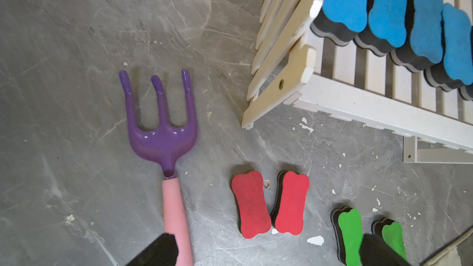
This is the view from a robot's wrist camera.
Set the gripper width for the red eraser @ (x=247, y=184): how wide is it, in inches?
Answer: 1.3 inches.
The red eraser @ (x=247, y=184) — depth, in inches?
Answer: 9.3 inches.
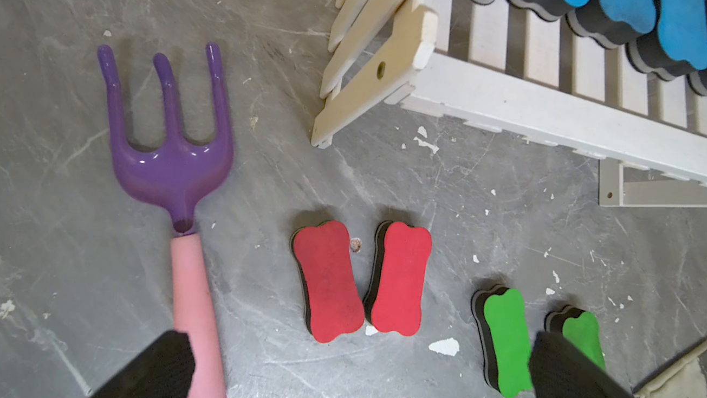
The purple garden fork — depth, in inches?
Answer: 9.2 inches.
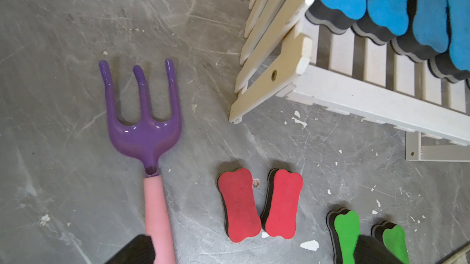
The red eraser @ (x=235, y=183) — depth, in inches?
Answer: 9.4 inches.
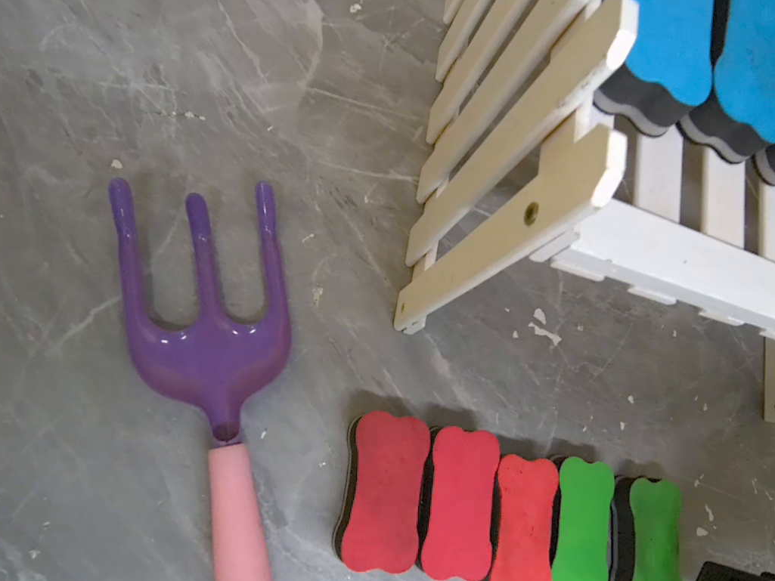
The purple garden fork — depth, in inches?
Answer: 9.3 inches.
